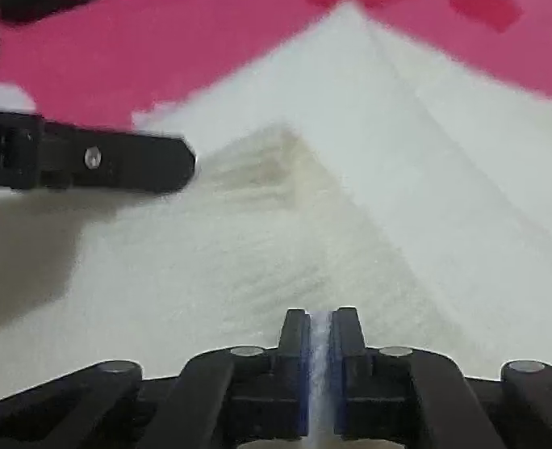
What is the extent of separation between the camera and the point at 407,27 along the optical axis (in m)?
0.320

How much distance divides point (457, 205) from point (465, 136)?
0.050 m

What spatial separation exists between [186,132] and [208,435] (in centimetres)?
16.6

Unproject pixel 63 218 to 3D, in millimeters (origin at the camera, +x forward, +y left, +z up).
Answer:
(197, 72, 1)

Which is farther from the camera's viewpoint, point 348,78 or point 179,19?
point 179,19

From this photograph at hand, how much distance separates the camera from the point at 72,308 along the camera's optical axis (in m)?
0.180

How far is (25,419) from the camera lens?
0.076 m

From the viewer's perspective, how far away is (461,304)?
159mm

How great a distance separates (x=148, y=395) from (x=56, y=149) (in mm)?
84

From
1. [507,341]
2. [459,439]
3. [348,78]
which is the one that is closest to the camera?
[459,439]

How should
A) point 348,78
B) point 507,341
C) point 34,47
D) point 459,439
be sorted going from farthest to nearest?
1. point 34,47
2. point 348,78
3. point 507,341
4. point 459,439

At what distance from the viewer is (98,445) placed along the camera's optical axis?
0.074m

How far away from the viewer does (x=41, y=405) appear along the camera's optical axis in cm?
7.9

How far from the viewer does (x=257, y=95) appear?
232 mm

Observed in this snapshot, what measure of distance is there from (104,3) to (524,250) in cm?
28.7

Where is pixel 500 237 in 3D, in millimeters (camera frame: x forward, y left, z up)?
(184, -71, -5)

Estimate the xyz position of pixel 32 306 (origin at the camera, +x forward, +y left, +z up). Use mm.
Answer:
(183, 79, -27)

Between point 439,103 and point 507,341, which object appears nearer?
point 507,341

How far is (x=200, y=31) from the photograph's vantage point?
0.316 metres

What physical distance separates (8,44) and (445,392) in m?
0.327

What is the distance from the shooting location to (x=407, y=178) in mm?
203

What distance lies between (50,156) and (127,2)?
0.767ft
